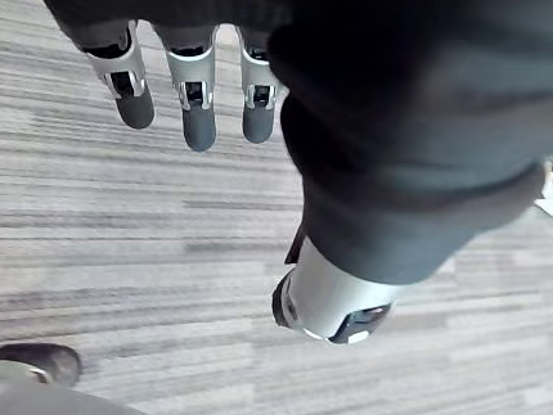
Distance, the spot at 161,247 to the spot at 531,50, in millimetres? Around 527 millimetres.
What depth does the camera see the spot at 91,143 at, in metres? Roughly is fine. Around 0.50 metres.
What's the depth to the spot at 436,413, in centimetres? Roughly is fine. Around 76 centimetres.
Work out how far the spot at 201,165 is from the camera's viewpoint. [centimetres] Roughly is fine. Around 57 centimetres.
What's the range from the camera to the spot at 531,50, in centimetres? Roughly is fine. Around 5 centimetres.
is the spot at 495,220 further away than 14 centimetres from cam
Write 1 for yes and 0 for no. 0
